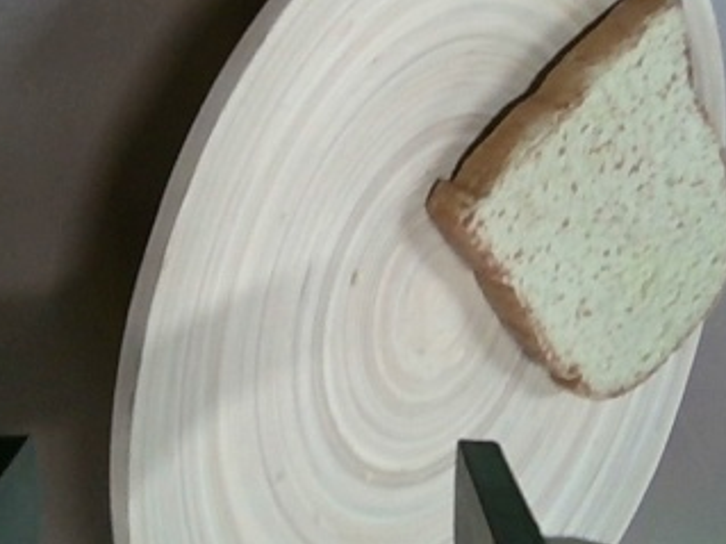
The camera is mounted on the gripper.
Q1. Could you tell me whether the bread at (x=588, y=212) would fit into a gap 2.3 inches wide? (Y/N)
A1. N

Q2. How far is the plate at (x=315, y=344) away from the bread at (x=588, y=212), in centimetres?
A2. roughly 11.7 centimetres

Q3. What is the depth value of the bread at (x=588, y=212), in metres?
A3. roughly 0.317 metres

